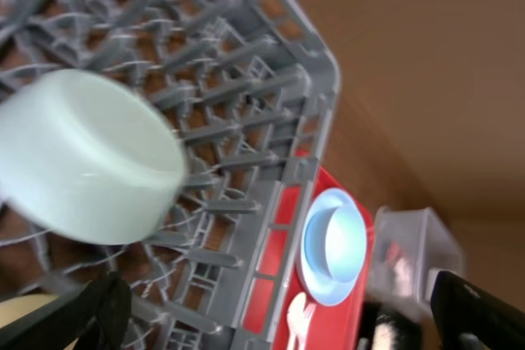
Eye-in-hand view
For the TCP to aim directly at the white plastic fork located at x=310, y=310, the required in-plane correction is 4.3 cm right and 31.0 cm down.
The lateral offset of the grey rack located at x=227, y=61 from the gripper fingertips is 5.9 cm left.
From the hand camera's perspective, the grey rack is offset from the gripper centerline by 3.2 cm up.
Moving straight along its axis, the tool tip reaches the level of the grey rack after 29.9 cm.
